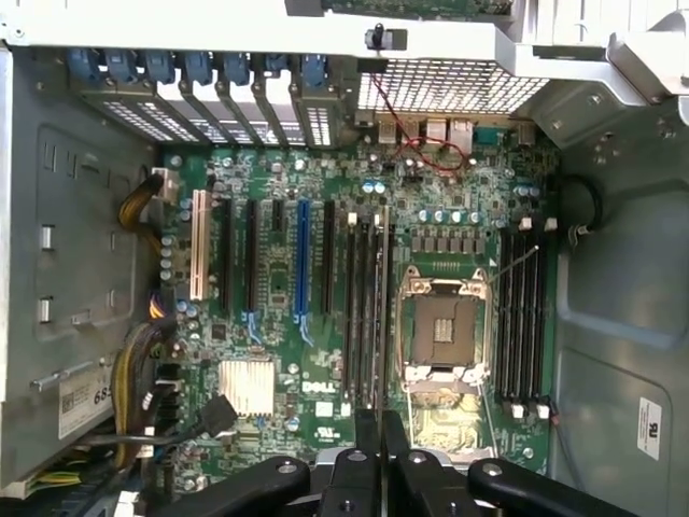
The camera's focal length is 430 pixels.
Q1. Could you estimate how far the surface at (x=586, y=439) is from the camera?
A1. Close to 11.8 in.

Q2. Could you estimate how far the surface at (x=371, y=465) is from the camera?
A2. Close to 3.8 in.

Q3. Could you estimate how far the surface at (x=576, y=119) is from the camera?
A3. Close to 10.0 in.

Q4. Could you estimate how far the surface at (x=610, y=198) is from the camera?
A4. Close to 11.0 in.

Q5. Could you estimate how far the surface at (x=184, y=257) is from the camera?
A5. Close to 13.5 in.

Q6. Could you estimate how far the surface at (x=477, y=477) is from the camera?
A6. Close to 3.5 in.

